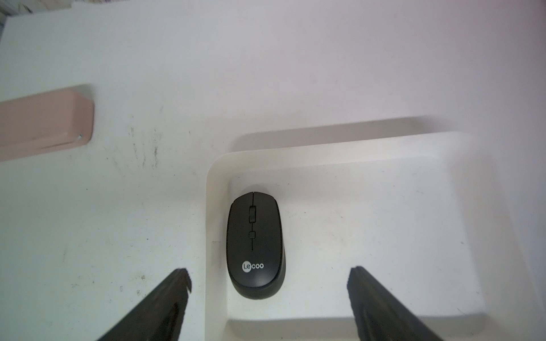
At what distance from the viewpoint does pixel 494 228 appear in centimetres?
19.1

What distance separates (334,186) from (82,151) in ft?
1.107

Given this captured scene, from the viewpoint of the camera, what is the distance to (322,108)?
0.239 metres

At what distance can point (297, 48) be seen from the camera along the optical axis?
26.2cm

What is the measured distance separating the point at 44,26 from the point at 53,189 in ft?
0.913

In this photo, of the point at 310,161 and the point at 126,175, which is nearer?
the point at 310,161

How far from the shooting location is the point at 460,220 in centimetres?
19.5

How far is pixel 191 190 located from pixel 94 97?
0.209 metres

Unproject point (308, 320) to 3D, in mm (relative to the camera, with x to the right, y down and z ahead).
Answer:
(38, 143, 191)

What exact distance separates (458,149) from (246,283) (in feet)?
0.854

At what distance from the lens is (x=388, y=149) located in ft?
0.705

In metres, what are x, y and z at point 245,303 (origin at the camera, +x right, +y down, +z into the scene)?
(-0.026, 0.132, 0.200)

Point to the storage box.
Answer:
[217,189]

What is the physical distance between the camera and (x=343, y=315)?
0.618 feet

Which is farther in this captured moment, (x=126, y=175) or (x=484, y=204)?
(x=126, y=175)

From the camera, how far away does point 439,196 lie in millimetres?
202

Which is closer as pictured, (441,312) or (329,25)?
(441,312)

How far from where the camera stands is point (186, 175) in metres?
0.239
